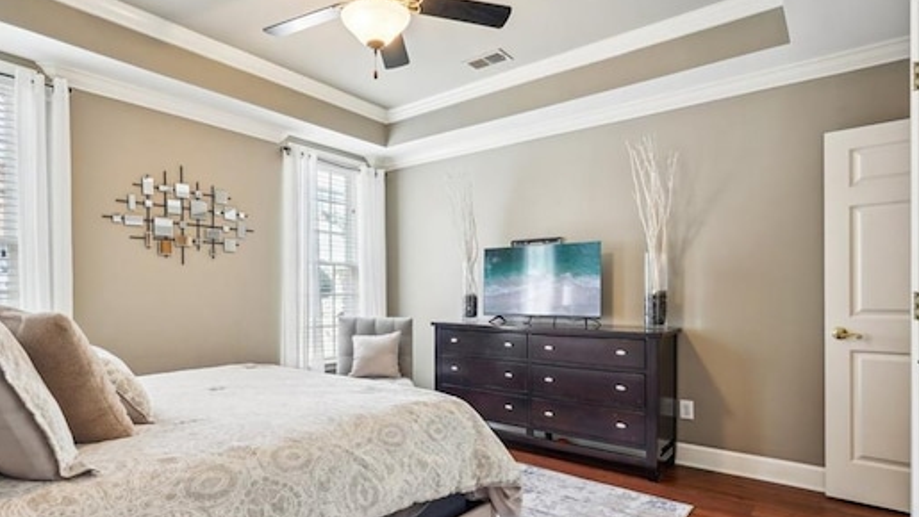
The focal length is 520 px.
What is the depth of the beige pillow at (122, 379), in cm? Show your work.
Edges: (100, 347), (142, 424)
Physical size: about 30.6 cm
Size in pixels = sqrt((142 - 100)^2 + (424 - 347)^2) = 88 px
Depth = focal length * physical size / size in pixels = 520 * 30.6 / 88 = 180.8 cm
